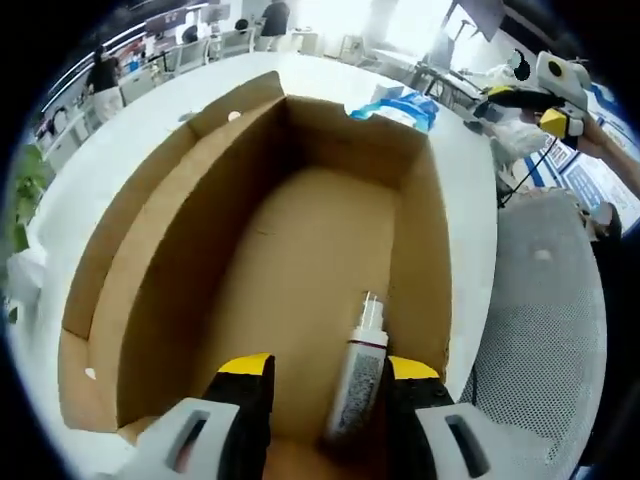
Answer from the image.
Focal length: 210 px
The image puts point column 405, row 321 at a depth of 143 millimeters.
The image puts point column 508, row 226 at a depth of 273 millimeters.
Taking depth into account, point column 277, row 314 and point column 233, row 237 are 76 millimeters apart.
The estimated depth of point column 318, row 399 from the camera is 140 millimeters.
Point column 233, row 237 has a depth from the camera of 168 millimeters.
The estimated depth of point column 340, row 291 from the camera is 182 millimeters.
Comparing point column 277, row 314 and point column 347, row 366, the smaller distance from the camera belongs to point column 347, row 366.
